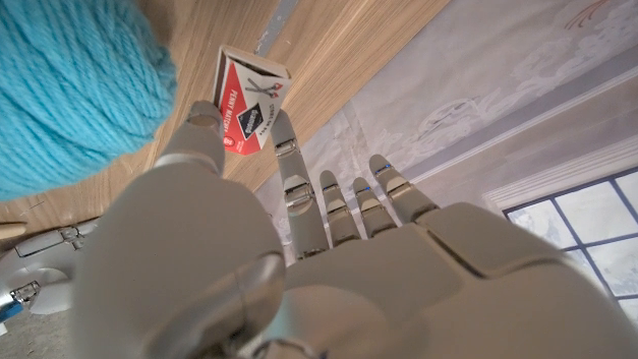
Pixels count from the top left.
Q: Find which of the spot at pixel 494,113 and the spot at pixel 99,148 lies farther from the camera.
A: The spot at pixel 494,113
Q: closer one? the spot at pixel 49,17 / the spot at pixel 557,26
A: The spot at pixel 49,17
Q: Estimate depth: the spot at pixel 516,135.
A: About 331 mm
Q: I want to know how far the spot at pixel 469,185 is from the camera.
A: About 369 mm
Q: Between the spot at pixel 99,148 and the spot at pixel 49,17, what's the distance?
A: About 60 mm
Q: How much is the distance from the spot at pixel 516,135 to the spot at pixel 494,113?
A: About 42 mm
